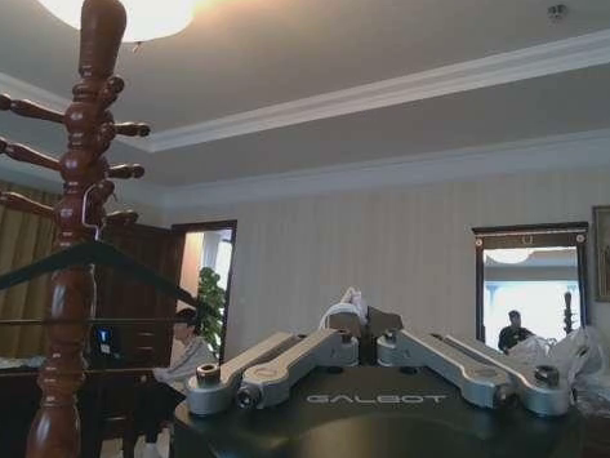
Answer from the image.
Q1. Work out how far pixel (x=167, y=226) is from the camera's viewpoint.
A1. 5.63 m

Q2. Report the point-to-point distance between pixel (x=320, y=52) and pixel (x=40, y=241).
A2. 3.68 m

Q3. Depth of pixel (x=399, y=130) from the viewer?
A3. 3.45 m

